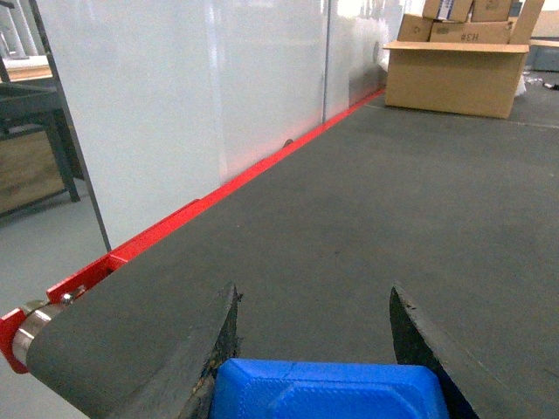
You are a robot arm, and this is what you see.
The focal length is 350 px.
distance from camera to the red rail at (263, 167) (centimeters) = 85.6
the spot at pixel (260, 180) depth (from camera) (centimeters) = 78.3
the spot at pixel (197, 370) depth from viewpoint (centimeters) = 6.7
